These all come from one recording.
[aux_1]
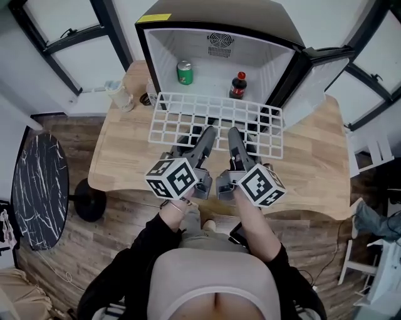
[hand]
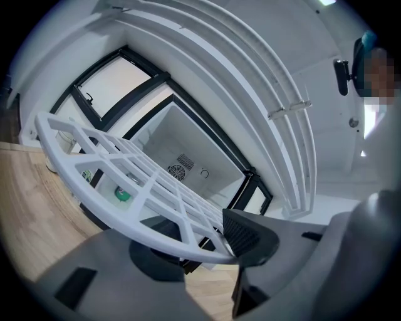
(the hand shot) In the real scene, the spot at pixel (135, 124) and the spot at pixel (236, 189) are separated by 39 cm, point to point.
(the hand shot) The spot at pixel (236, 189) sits 33 cm from the camera.
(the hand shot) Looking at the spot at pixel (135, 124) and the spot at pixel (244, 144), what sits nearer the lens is the spot at pixel (135, 124).
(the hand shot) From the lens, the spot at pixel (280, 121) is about 70 cm away.
